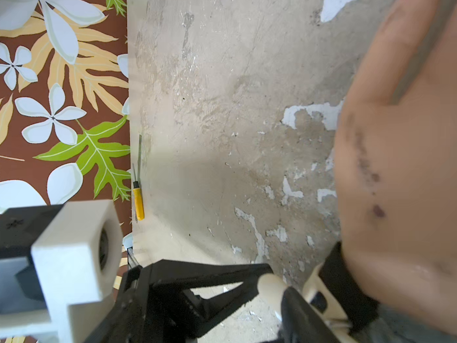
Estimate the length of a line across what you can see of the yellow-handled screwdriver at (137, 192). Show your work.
True size ≈ 14.8 cm
Edge pixels: (133, 165), (141, 220)
Size in pixels = √((141 - 133)² + (220 - 165)²) = 56 px
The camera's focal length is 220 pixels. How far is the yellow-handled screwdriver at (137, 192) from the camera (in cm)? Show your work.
Depth = focal length × true size / size in pixels = 220 × 14.8 / 56 = 58.1 cm
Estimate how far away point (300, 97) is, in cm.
17.1
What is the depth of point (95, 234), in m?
0.082
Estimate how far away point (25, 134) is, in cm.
53.6
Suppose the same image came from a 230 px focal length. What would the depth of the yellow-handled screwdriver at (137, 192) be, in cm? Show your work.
Depth = focal length × true size / size in pixels = 230 × 14.8 / 56 = 60.8 cm
